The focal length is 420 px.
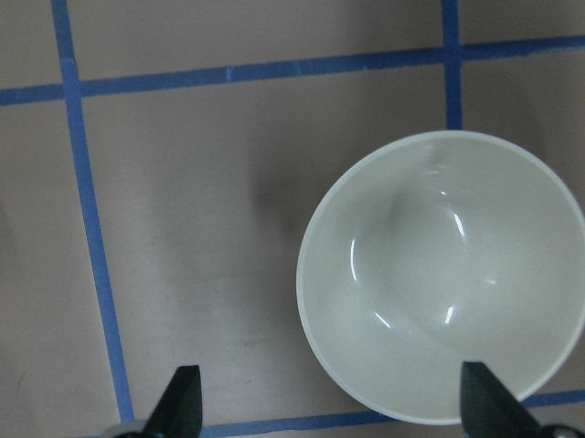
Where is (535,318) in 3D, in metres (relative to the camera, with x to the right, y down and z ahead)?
(0.138, 0.056, 0.242)

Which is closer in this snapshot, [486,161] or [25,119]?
[486,161]

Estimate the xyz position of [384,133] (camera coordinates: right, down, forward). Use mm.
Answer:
(56, -55, 265)

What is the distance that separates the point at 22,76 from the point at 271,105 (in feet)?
0.50

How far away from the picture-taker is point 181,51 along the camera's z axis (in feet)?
0.84

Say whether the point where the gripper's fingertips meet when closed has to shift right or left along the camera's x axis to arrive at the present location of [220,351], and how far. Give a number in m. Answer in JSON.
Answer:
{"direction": "left", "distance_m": 0.063}

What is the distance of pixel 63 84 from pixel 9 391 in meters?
0.21

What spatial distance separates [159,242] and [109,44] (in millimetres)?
124

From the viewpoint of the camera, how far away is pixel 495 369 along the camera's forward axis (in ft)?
0.80

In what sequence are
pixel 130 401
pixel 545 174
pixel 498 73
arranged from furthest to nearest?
pixel 130 401
pixel 498 73
pixel 545 174

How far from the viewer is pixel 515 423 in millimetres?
109

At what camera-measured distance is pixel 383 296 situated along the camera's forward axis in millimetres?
283

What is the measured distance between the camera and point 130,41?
10.00 inches

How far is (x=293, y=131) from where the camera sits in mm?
264

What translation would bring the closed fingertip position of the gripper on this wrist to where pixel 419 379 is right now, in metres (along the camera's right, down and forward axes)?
(0.061, 0.036, 0.090)

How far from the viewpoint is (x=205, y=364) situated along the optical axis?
11.34 inches

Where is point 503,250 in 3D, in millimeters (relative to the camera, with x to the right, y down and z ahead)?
(128, 18, 261)

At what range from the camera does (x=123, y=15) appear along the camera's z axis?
9.86 inches

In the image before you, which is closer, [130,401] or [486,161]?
[486,161]

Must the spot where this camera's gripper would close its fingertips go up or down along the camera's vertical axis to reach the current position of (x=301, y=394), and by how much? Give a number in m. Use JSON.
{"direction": "down", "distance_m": 0.063}

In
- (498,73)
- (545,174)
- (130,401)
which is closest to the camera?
(545,174)

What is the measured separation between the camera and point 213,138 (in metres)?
0.26

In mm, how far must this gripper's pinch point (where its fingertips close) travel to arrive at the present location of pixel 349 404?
155

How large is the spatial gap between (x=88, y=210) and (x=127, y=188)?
1.15 inches

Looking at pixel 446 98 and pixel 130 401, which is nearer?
pixel 446 98

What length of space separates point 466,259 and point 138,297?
0.22 meters

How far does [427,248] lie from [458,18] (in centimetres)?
14.2
